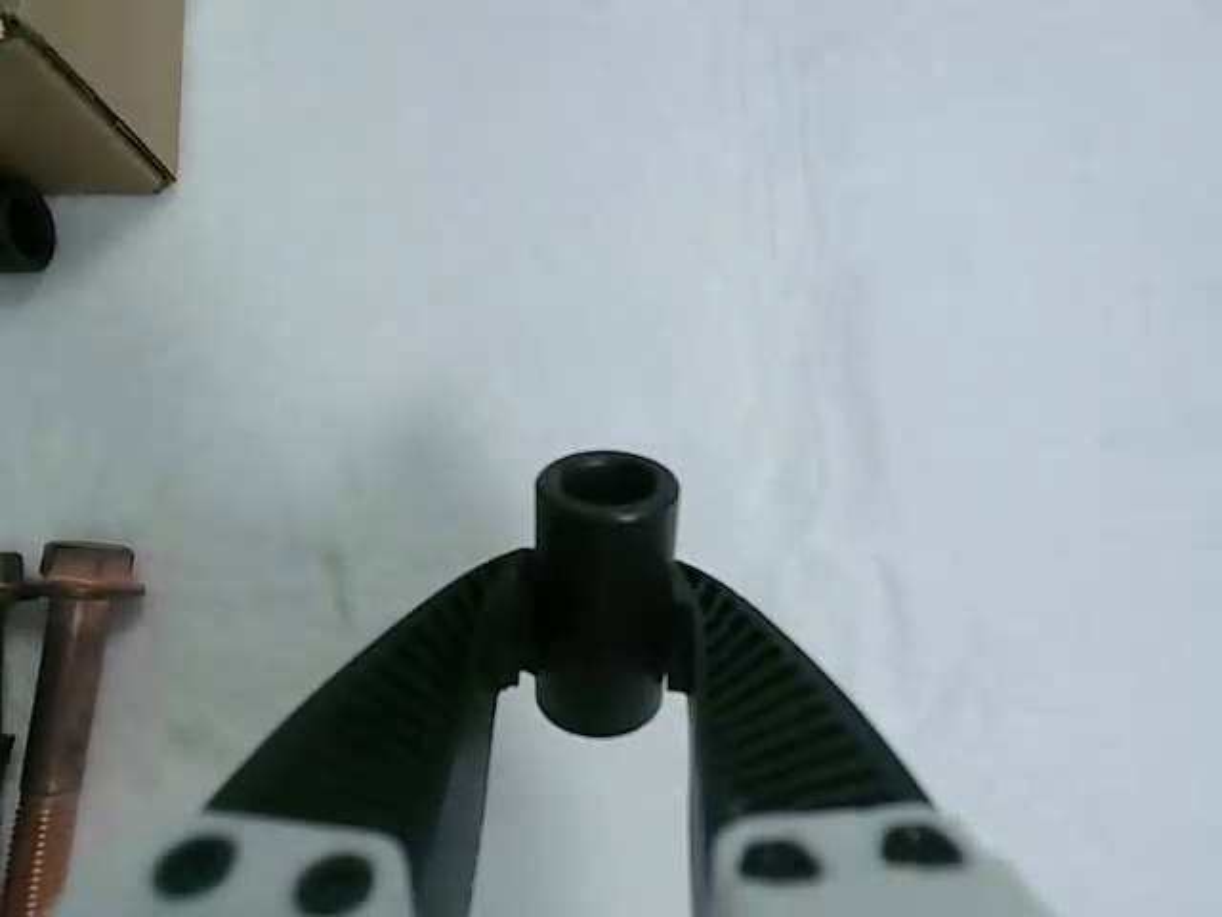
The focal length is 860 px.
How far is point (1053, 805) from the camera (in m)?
0.167
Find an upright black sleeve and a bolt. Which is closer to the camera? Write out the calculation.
Upright black sleeve: pixel (606, 554), depth ≈ 11.7 cm
Bolt: pixel (67, 709), depth ≈ 16.1 cm
Compare the depths: 11.7 < 16.1
Closer: upright black sleeve
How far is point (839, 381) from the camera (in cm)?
17.9
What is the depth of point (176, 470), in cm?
17.3
